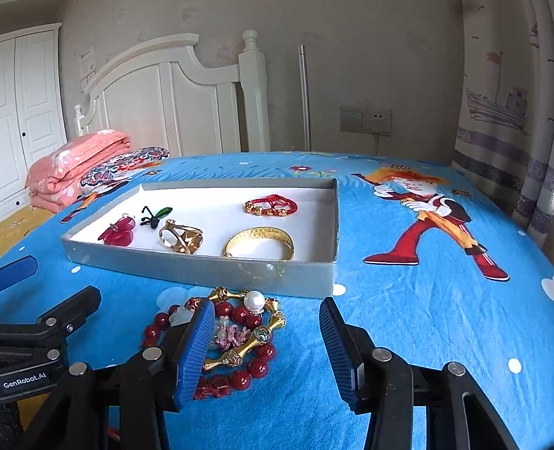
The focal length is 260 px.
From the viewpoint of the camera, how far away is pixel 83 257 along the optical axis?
8.76 inches

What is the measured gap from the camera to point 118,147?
3.836ft

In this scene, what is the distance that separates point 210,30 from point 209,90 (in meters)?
0.288

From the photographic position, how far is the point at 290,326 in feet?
0.518

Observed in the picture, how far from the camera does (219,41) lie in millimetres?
853

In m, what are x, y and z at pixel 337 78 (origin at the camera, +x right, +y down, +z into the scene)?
(0.209, -0.500, 0.764)

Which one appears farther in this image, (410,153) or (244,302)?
(410,153)

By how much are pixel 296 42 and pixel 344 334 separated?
3.154 ft

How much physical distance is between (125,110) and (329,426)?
1555 mm

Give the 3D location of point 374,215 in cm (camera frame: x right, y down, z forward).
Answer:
(11.5, -1.2, 29.3)

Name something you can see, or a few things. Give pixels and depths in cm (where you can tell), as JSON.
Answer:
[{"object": "red bead bracelet", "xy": [244, 315]}, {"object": "shallow grey tray", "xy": [198, 268], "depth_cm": 18.7}, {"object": "gold bangle", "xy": [261, 242]}]

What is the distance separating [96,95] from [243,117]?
44.54 inches

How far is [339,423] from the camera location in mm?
97

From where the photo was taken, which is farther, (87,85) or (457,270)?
(87,85)

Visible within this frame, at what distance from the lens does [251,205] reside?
30.5 cm

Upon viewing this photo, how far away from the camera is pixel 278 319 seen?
150 millimetres

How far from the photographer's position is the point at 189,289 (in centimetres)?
19.5

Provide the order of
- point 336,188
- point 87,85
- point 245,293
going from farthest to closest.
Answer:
point 87,85 → point 336,188 → point 245,293
